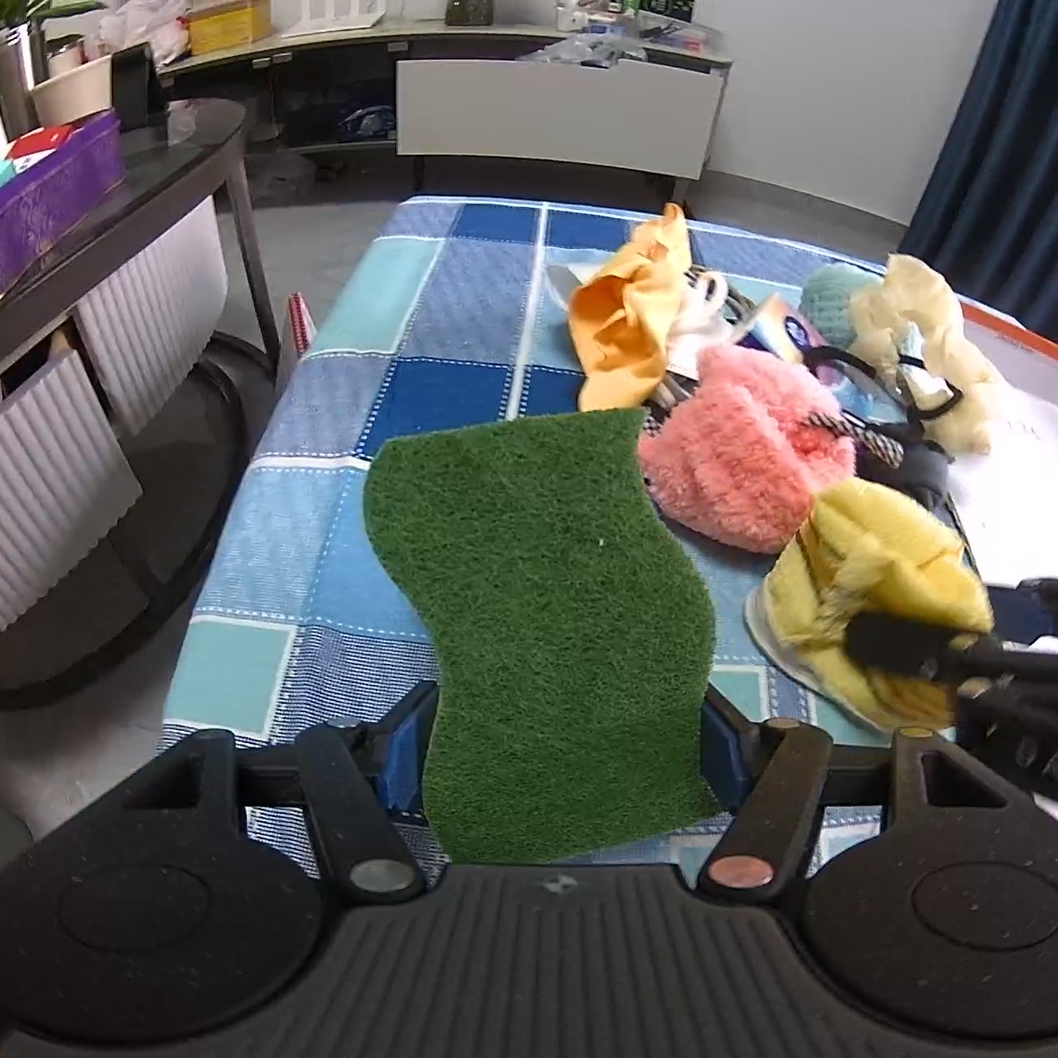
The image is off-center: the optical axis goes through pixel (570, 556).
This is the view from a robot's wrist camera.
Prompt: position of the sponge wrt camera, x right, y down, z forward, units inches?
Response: -0.2, 0.5, 5.1

